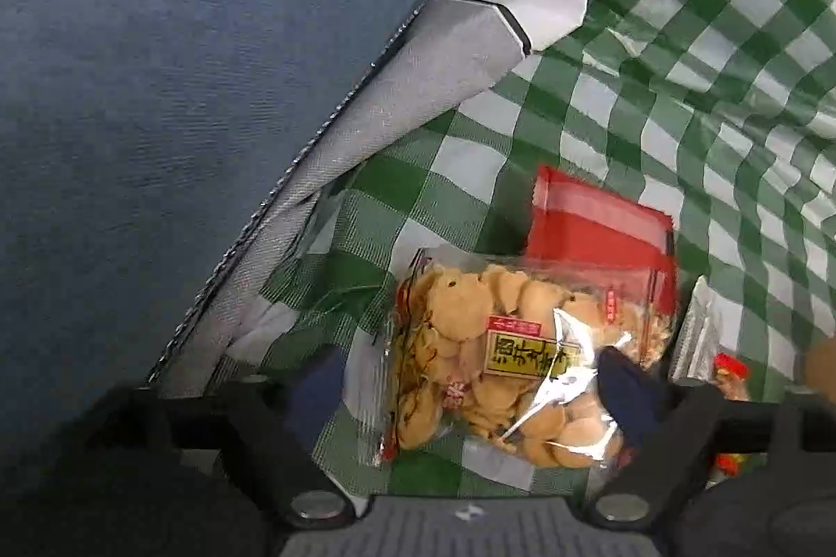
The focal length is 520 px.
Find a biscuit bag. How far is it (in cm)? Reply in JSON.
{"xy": [493, 347], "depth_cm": 17.3}
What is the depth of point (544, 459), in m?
0.180
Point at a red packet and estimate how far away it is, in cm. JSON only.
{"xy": [586, 224], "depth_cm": 22.6}
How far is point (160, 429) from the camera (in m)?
0.070
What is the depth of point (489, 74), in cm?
25.8
